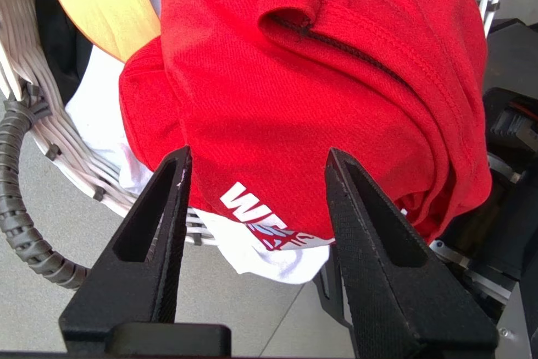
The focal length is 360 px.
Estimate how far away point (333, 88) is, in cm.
16.6
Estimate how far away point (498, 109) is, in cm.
43.5
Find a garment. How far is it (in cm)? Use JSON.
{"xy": [293, 81], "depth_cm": 16.4}
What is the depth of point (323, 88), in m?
0.165
